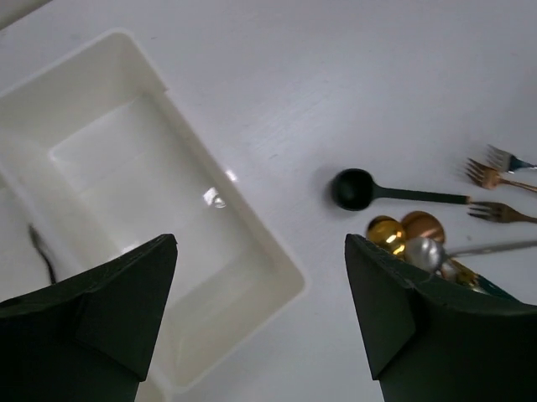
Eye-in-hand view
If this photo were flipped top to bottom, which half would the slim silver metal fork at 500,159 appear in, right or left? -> Right
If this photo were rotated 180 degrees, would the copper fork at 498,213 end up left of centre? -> Yes
